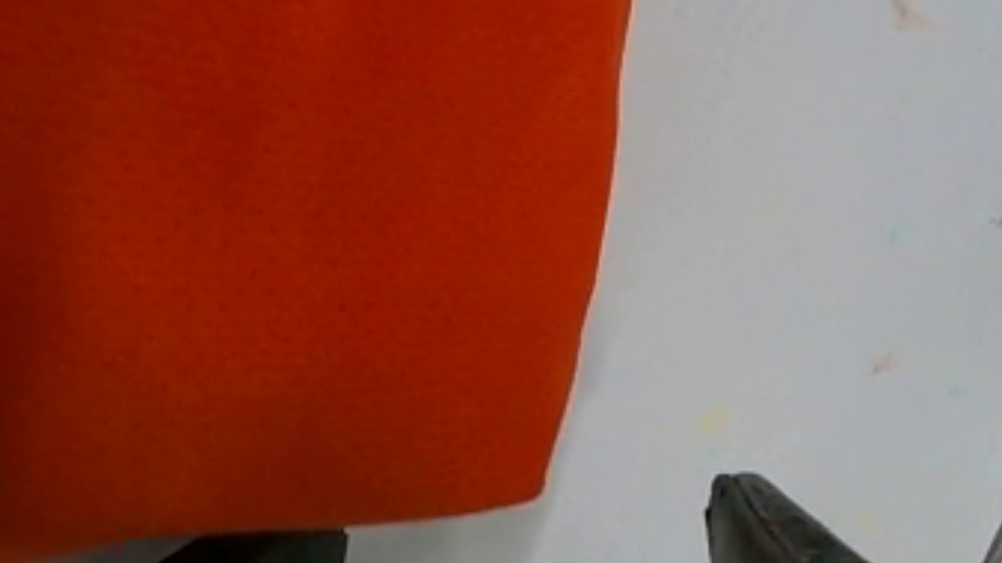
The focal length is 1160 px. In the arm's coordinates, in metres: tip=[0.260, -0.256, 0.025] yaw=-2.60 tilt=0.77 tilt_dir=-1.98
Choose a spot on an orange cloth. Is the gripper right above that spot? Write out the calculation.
Orange cloth: pixel (114, 25)
Going straight down, the gripper lands at: (437, 436)
Offset right in the image ≈ -0.043 m
Offset up in the image ≈ 0.066 m
Image right, in the arm's axes = (cos(yaw), sin(yaw)) = (cos(-2.60), sin(-2.60)) = (-0.857, -0.516)
Image up, in the arm's axes = (-sin(yaw), cos(yaw)) = (0.516, -0.857)
Move = offset right × image right + offset up × image up = -0.043 × (-0.857, -0.516) + 0.066 × (0.516, -0.857) = (0.071, -0.034) m
Goal = tip + move = (0.260, -0.256) + (0.071, -0.034) = (0.331, -0.290) m
Distance to move = √(0.071² + (-0.034)²) = 0.079 m
Lined up (within 0.02 m)? 0.079 ≥ 0.02, so no
